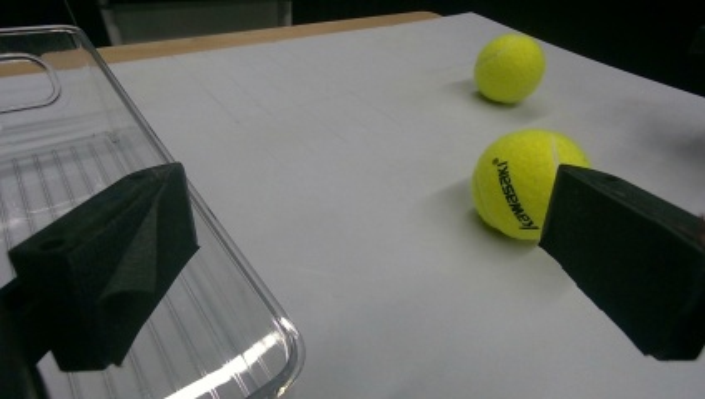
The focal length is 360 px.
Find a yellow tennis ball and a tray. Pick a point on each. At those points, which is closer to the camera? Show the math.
Yellow tennis ball: at (519, 162), depth ~ 19.8 cm
Tray: at (218, 344), depth ~ 15.5 cm
Depths: 15.5 < 19.8
Closer: tray
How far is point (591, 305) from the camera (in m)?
0.195
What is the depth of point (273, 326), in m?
0.166
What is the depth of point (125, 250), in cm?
6.4
